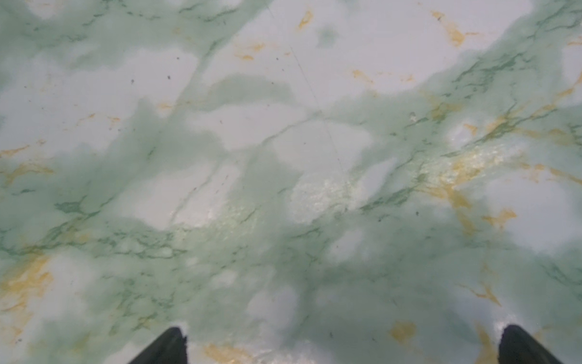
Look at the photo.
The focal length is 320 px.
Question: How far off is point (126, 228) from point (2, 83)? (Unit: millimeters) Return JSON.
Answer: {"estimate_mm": 94}

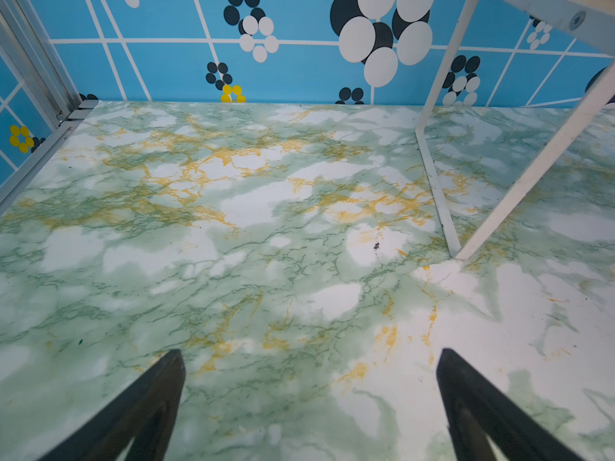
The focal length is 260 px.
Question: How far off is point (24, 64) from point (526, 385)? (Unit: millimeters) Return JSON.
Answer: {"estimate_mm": 591}

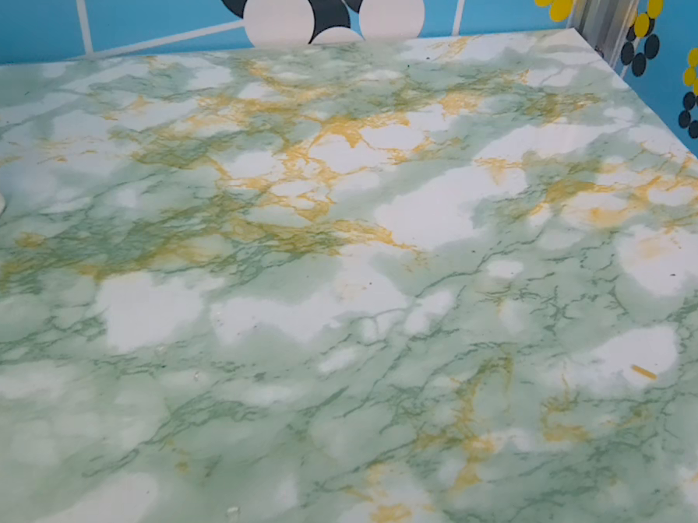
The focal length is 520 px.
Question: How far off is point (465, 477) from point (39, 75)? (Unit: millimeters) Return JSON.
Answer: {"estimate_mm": 360}

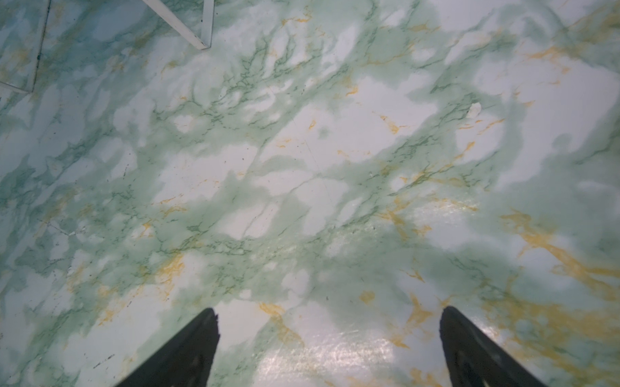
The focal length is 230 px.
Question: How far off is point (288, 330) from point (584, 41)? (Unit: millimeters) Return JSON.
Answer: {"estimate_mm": 255}

